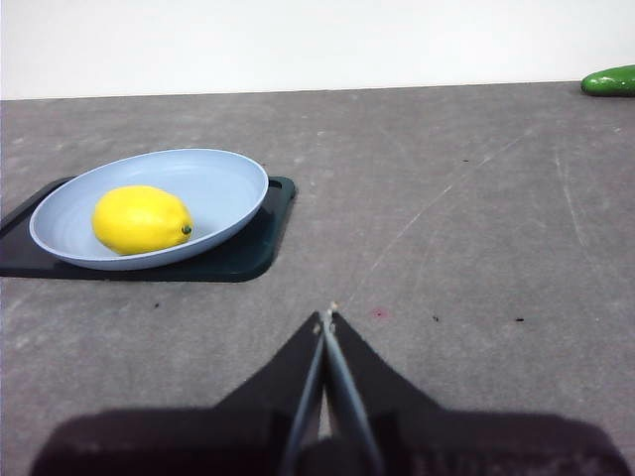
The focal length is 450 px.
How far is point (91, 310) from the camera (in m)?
0.324
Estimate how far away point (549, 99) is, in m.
0.638
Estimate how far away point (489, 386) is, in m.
0.251
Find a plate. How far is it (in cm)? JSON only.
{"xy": [219, 182], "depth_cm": 44.8}
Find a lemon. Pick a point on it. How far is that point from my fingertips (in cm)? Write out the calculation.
Where the fingertips would meet: pixel (328, 343), depth: about 12.3 cm
Lemon: pixel (142, 219), depth: about 32.6 cm
Ahead = object depth - fingertip depth = 32.6 - 12.3 = 20.3 cm
Right of the fingertips: about -13.4 cm
Down from the fingertips: about -4.2 cm
Total distance = sqrt(ahead^2 + right^2 + down^2) = sqrt(20.3^2 + (-13.4)^2 + (-4.2)^2) = 24.7 cm
